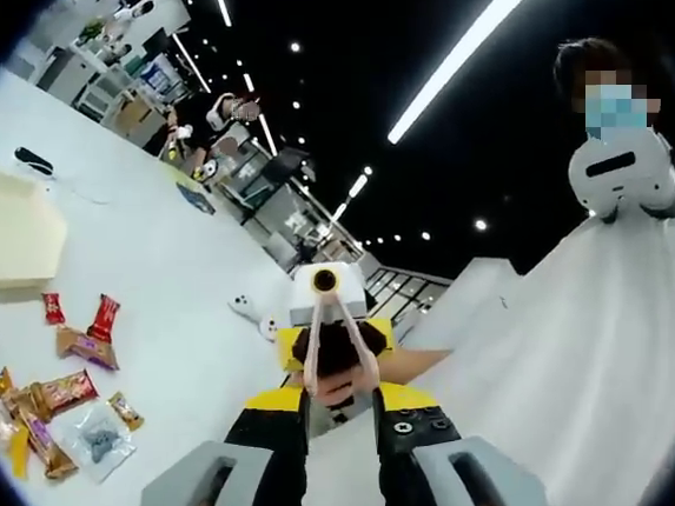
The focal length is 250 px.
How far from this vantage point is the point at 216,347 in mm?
411

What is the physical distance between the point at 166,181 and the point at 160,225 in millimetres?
501

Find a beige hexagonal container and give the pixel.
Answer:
[8,230]

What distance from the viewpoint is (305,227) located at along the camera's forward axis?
5672mm

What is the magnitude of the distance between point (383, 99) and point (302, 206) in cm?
342.0

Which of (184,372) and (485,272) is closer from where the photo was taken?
(184,372)

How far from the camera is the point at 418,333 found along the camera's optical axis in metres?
2.60

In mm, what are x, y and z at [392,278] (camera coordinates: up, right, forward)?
(-576, 1275, 5651)

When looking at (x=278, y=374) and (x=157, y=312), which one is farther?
(x=278, y=374)

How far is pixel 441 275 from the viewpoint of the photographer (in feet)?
17.08

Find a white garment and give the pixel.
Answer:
(615, 357)

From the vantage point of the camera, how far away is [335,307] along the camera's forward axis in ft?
0.76

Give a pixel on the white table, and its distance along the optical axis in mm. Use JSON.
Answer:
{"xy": [179, 286], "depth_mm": 462}

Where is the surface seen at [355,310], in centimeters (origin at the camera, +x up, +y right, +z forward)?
(-5.6, 1.7, 23.9)

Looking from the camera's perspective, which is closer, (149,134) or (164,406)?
(164,406)

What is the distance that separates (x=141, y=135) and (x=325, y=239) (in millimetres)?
4467

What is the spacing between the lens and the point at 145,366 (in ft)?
0.74

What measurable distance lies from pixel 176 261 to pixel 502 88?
2458 millimetres

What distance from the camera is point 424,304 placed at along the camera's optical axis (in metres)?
4.57

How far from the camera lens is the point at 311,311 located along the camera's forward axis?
0.757 ft
